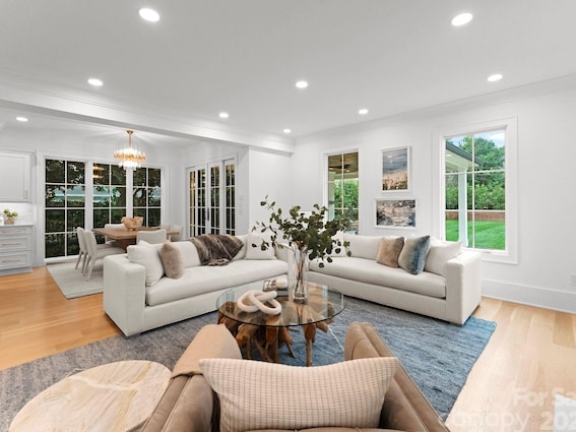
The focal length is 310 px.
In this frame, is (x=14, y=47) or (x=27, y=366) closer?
(x=27, y=366)

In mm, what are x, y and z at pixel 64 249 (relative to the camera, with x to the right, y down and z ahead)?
(-4557, 690, 6396)

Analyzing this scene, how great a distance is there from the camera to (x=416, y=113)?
457 centimetres

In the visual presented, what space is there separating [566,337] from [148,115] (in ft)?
17.5

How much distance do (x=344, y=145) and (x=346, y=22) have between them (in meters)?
3.20

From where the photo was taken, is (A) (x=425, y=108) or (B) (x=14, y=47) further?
(A) (x=425, y=108)

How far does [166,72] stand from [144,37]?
675 mm

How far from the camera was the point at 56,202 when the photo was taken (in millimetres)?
6292

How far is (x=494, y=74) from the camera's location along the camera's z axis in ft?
10.9

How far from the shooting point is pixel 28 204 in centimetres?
598

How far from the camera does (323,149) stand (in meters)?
5.90

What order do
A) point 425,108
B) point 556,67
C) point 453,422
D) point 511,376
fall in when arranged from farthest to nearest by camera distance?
point 425,108 → point 556,67 → point 511,376 → point 453,422

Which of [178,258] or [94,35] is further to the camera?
[178,258]

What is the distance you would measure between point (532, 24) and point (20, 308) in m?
5.73

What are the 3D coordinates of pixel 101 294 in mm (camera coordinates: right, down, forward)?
(-2489, 1047, 4164)

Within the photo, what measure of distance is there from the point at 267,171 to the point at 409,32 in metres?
3.95

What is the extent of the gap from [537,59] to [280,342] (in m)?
3.56

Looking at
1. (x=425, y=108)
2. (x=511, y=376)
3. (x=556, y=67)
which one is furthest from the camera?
(x=425, y=108)

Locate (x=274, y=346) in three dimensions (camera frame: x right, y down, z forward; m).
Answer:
(-0.09, 0.91, 2.15)

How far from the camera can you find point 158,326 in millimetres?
2983

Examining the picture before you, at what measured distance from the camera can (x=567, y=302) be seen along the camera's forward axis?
339cm

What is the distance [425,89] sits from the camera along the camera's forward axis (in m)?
3.74

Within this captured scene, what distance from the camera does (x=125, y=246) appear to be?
528cm
